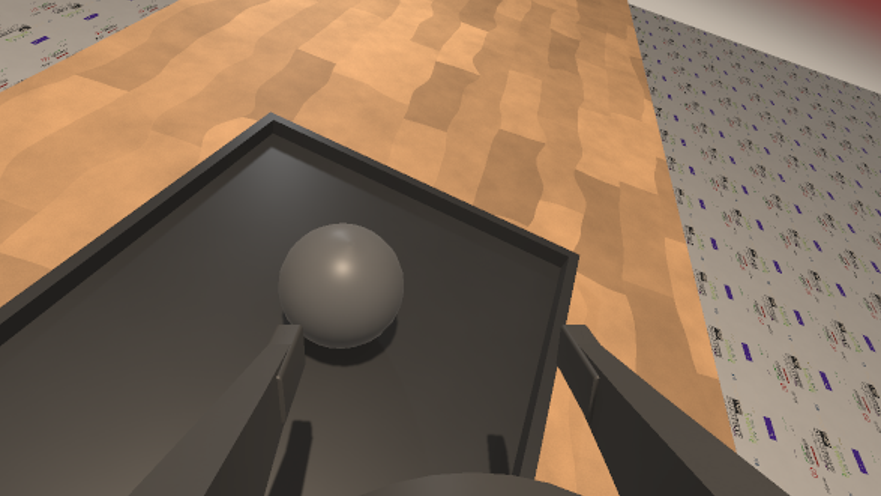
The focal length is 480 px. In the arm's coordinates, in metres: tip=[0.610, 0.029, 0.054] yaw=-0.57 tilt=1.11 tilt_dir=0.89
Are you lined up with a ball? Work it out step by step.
Ball: at (341, 286)
Where the gripper would land if it went straight down: (374, 453)
Offset right in the image ~ -0.030 m
Offset up in the image ~ 0.054 m
Image right, in the arm's axes = (cos(yaw), sin(yaw)) = (cos(-0.57), sin(-0.57)) = (0.842, -0.540)
Image up, in the arm's axes = (-sin(yaw), cos(yaw)) = (0.540, 0.842)
Move = offset right * image right + offset up * image up = -0.030 * (0.842, -0.540) + 0.054 * (0.540, 0.842) = (0.004, 0.062) m
New position = tip + move = (0.610, 0.029) + (0.004, 0.062) = (0.614, 0.091) m
Distance to move = sqrt(0.004**2 + 0.062**2) = 0.062 m
Lined up (within 0.02 m)? 0.062 >= 0.02, so no
